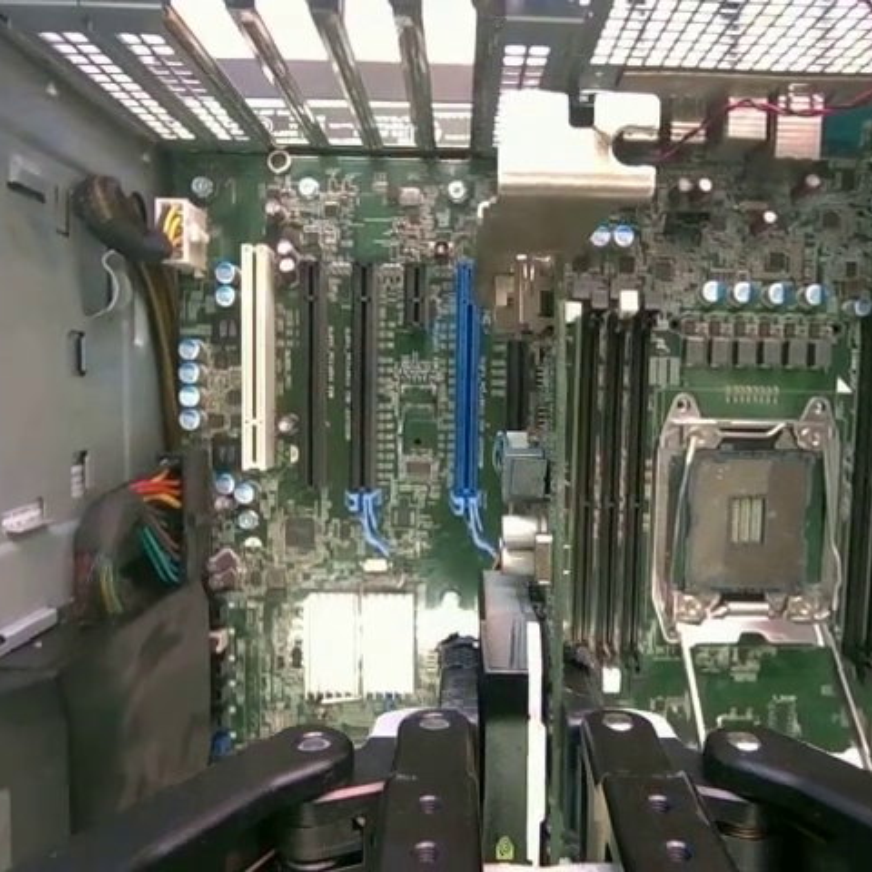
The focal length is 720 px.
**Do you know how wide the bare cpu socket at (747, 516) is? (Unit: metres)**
0.051 m

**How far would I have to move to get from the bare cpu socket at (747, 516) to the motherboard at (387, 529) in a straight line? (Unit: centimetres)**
14.7 cm

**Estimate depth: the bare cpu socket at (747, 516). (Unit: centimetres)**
29.3 cm

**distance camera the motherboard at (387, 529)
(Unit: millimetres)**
291 mm

